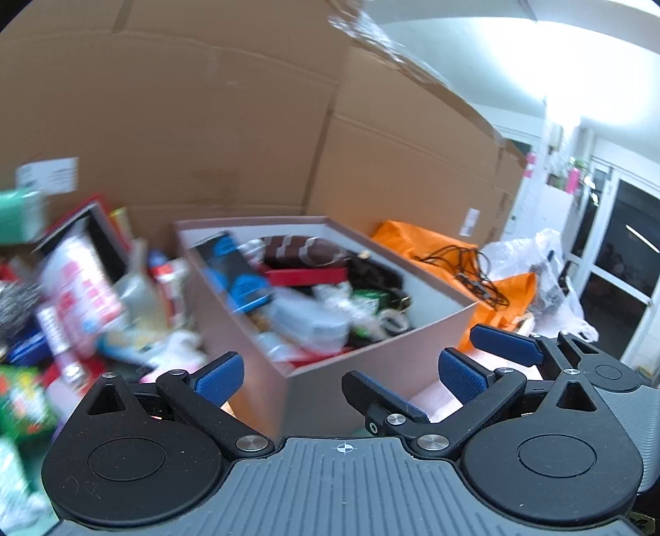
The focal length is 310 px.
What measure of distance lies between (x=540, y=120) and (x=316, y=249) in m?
3.086

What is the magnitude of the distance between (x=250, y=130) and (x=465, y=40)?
77.69 inches

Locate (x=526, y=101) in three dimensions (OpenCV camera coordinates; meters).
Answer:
(1.645, -1.596, 2.052)

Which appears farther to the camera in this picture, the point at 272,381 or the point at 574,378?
the point at 272,381

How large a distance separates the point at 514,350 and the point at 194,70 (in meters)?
0.430

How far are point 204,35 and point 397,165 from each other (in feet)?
1.424

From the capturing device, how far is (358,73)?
1.405ft

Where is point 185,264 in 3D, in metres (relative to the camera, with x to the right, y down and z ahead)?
(-0.173, -0.018, 0.308)

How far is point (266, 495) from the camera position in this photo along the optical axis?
0.045 metres

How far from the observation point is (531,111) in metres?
2.191

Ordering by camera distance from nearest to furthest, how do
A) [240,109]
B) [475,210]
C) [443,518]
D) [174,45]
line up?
[443,518], [174,45], [240,109], [475,210]

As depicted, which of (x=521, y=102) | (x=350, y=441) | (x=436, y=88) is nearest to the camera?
(x=350, y=441)

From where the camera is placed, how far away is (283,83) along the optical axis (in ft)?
1.190

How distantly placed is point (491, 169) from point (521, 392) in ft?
3.141

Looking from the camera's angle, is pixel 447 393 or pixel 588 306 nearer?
pixel 447 393

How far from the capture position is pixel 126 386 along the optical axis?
76 mm

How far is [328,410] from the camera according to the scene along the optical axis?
0.722 feet

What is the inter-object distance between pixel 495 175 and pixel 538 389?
0.994m

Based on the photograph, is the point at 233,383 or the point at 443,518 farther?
the point at 233,383

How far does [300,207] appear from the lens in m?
0.497

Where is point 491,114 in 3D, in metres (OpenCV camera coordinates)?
(1.522, -1.693, 2.558)

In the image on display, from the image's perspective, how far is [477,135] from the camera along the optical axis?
2.372 feet

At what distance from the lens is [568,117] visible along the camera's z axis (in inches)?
52.08
